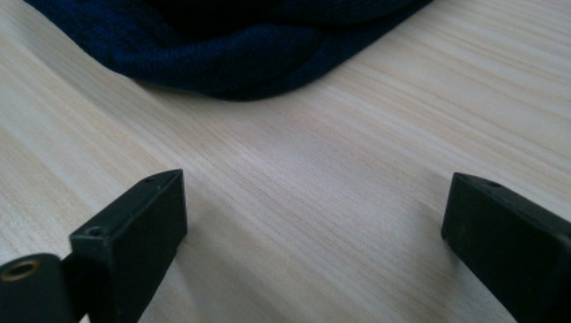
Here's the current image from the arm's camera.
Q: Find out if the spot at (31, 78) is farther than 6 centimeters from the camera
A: yep
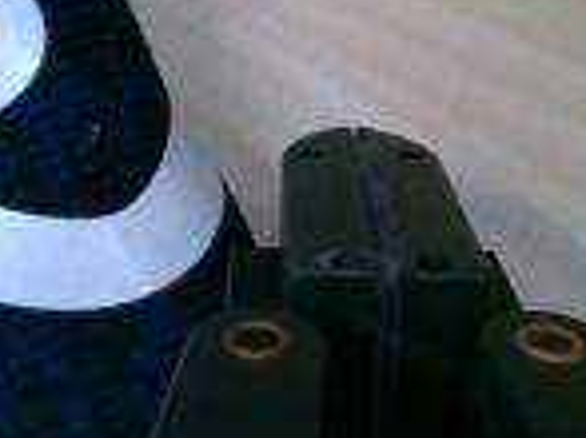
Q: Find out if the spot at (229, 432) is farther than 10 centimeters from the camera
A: nope
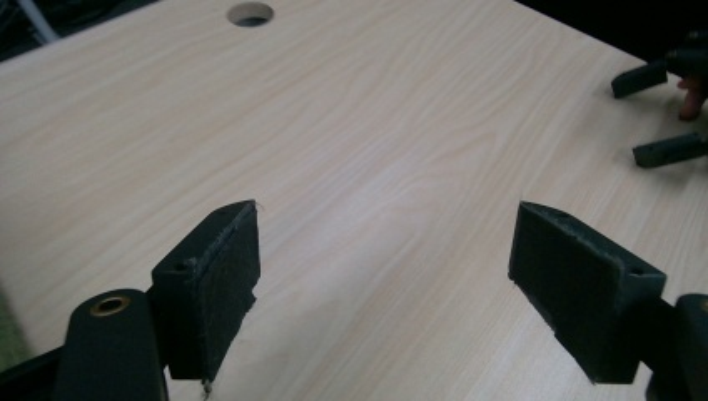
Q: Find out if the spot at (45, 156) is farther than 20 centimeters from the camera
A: yep
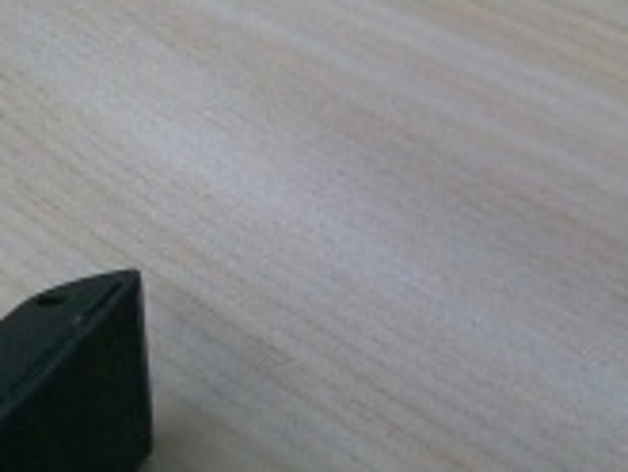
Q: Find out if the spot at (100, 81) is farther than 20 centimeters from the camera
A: nope
